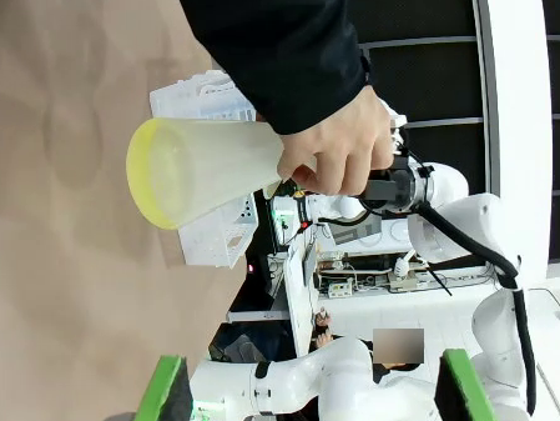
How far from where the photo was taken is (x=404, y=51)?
4186 mm

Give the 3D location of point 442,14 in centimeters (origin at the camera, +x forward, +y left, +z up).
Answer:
(396.8, -155.8, 195.7)

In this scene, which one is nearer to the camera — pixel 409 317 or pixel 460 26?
pixel 460 26

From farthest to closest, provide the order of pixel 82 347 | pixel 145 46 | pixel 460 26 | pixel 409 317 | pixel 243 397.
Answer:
pixel 409 317 → pixel 460 26 → pixel 243 397 → pixel 145 46 → pixel 82 347

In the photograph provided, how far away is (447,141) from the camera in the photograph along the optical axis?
4444 millimetres

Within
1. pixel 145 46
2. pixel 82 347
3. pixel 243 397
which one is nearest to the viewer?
pixel 82 347

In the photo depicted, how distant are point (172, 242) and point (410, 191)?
14.37 inches

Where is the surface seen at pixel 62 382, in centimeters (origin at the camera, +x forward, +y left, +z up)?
(35.8, 20.1, -15.3)

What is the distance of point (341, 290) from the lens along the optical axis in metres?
5.179

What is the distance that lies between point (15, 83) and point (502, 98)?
14.501ft

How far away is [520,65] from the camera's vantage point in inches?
149.24

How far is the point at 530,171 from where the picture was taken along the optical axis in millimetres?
4150

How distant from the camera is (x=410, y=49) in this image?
416.4 cm

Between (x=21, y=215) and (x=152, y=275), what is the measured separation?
25.1 centimetres

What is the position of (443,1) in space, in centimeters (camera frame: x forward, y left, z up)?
(392.1, -156.4, 207.8)

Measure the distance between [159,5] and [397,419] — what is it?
33.16 inches

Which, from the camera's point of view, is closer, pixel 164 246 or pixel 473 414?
pixel 473 414

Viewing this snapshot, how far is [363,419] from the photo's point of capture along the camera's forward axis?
75.2 cm

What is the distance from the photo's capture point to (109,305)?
46.0cm

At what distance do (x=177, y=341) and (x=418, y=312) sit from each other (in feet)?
14.255

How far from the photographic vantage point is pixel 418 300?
15.620 feet

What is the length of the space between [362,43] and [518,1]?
5.300ft

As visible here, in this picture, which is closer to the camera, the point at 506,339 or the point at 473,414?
the point at 473,414
